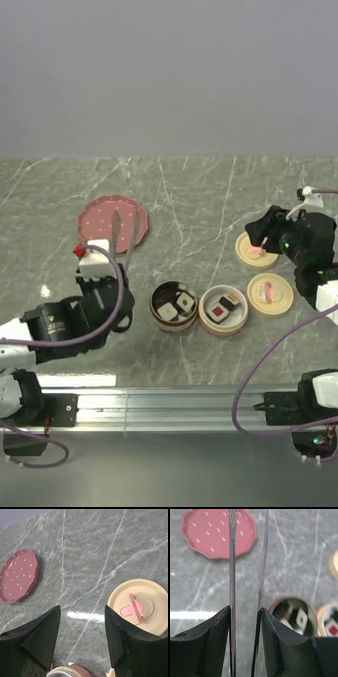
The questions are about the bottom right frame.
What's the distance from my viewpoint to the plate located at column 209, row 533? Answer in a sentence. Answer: Judging by eye, the plate located at column 209, row 533 is 36.4 cm from the camera.
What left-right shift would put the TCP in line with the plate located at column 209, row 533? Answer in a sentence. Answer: The side-to-side move that centers the gripper on the plate located at column 209, row 533 is 10.8 cm to the left.
